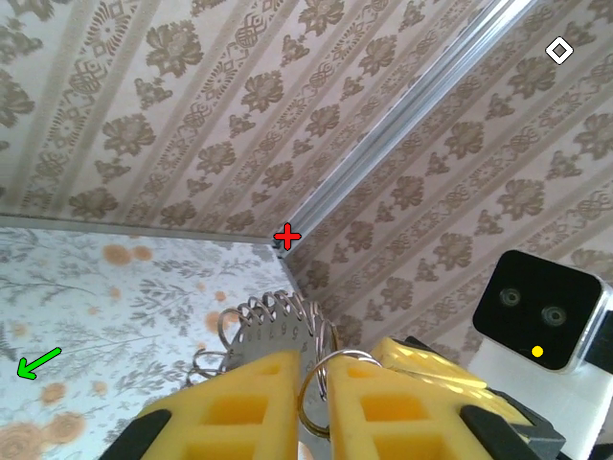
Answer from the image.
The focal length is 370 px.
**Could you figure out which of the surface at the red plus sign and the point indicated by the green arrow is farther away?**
The surface at the red plus sign

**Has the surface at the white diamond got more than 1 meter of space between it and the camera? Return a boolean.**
False

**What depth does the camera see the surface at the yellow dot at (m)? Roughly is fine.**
0.15 meters

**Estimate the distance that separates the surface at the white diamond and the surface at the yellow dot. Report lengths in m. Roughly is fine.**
0.60 meters

